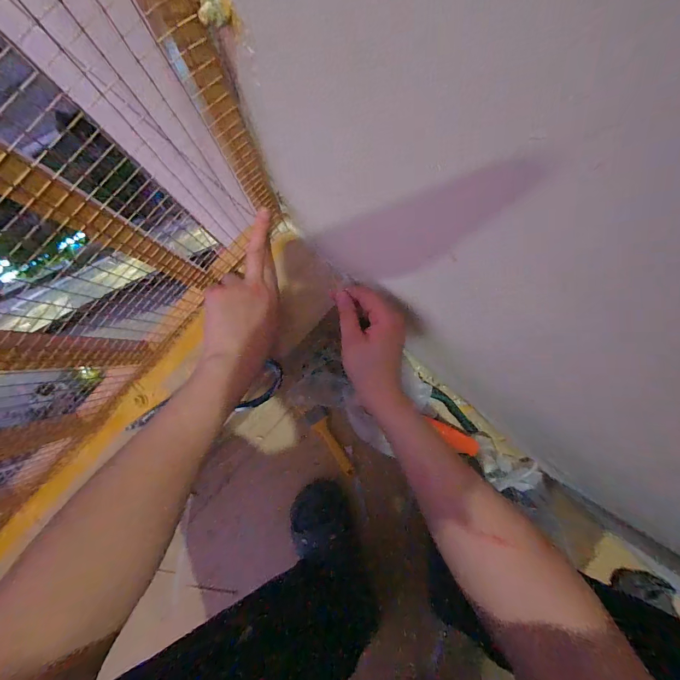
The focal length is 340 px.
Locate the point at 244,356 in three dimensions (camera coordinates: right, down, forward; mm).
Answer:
(-100, 17, 361)

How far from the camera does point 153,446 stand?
29.1 cm

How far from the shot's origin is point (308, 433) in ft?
2.086

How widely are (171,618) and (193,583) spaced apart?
2.12 inches

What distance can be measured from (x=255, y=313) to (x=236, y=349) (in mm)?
49

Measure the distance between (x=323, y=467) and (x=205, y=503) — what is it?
22.9 centimetres

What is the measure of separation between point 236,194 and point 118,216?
0.432 ft

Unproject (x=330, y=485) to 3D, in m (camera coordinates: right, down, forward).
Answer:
(-0.017, 0.263, 0.618)

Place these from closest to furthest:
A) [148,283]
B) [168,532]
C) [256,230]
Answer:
[168,532]
[148,283]
[256,230]

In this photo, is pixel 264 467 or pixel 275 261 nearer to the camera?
pixel 275 261

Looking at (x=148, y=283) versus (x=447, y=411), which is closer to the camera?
(x=148, y=283)

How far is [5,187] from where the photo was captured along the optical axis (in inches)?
6.79

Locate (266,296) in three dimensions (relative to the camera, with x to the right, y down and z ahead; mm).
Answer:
(-85, -51, 398)

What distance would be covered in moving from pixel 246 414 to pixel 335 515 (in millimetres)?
245

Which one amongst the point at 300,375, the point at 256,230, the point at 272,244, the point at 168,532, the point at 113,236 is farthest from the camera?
the point at 300,375

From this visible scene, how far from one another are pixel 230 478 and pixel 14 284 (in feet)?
1.712

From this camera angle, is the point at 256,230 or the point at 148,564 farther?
the point at 256,230

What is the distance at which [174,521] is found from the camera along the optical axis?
28.5 cm

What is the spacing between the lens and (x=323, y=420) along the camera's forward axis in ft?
2.063

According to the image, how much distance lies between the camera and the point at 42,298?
0.801 ft

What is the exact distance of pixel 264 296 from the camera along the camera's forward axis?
1.298ft

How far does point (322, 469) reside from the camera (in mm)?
634

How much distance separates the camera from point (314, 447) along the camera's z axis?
2.089 ft
